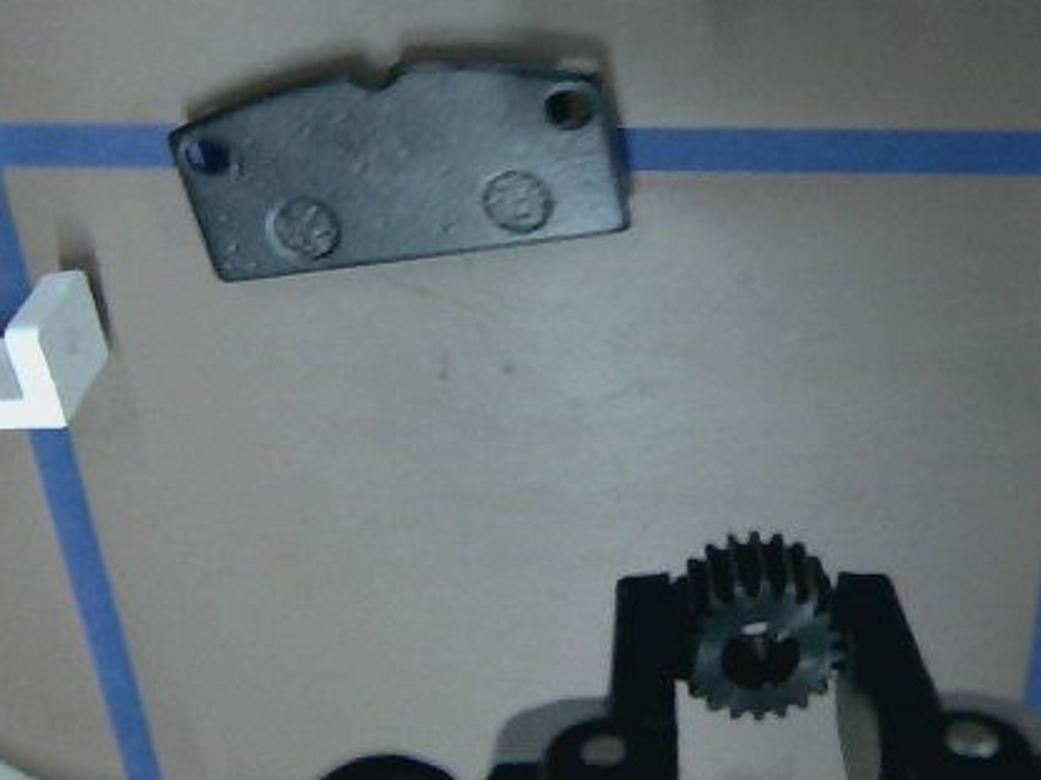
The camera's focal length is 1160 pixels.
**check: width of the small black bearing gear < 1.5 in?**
Yes.

